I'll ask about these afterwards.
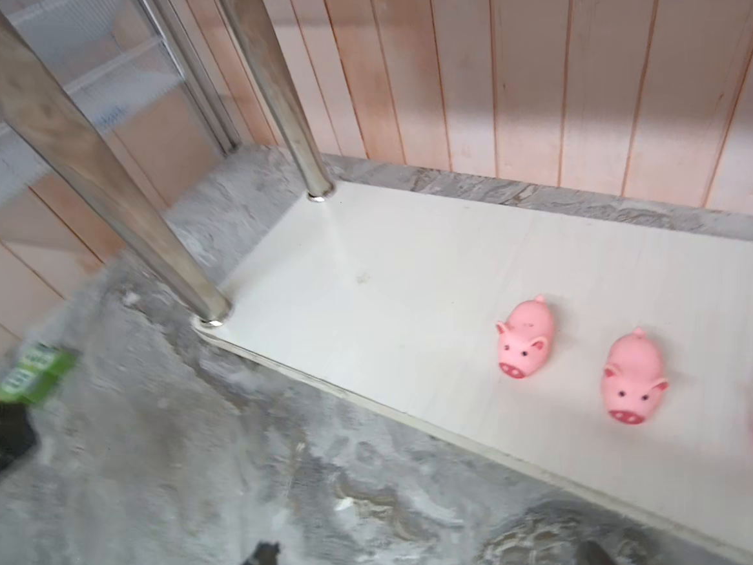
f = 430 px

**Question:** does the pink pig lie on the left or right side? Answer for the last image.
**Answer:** right

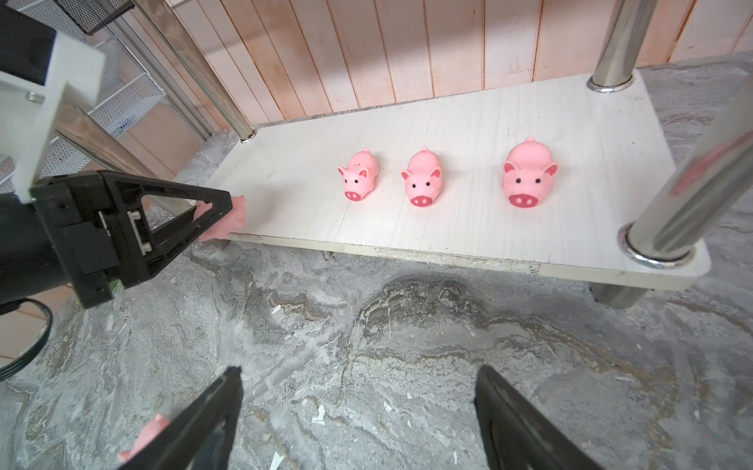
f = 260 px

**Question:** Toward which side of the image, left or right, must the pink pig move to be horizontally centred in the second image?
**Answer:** left

